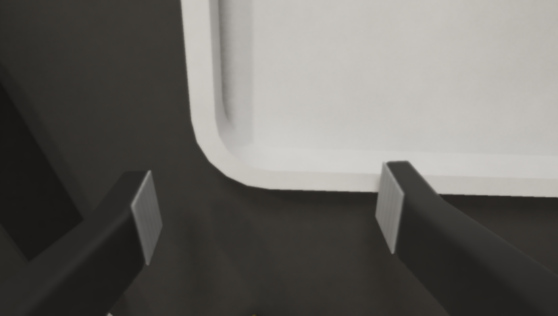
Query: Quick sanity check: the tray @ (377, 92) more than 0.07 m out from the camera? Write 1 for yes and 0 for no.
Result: 1
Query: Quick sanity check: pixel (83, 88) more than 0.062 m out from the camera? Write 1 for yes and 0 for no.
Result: 1
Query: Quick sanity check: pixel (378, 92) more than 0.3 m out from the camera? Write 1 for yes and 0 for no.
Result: 0
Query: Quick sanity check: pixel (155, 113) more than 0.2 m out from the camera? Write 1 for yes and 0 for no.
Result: 0
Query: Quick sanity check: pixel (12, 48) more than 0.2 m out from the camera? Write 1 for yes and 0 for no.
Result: 0
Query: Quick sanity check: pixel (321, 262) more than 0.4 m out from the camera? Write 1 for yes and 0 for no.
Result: 0
